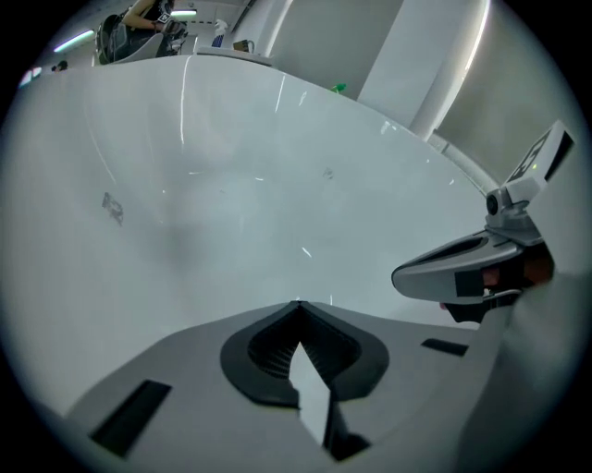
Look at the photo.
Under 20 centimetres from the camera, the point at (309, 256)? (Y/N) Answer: N.
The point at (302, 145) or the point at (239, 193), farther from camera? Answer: The point at (239, 193).
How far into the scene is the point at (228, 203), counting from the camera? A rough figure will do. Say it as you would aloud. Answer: Forty-nine centimetres.
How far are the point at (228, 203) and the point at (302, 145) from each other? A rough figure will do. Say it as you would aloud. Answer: Thirty-four centimetres.
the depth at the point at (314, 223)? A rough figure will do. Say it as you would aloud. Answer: Forty-five centimetres.
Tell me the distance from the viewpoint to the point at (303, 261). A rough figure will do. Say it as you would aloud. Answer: Forty-two centimetres.
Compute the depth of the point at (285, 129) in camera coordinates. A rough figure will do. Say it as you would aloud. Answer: Forty-six centimetres.
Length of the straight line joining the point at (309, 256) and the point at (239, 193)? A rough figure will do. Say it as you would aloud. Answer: Thirty-eight centimetres.
